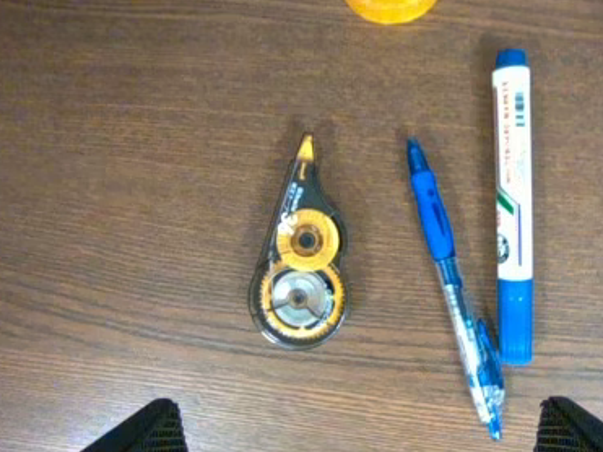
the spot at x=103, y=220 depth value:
11.1 inches.
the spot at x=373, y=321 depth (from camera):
10.0 inches.
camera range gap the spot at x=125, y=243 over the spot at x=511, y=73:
2.4 inches.
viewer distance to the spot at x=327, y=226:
9.6 inches.
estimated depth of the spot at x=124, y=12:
10.9 inches.
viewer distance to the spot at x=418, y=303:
9.8 inches.
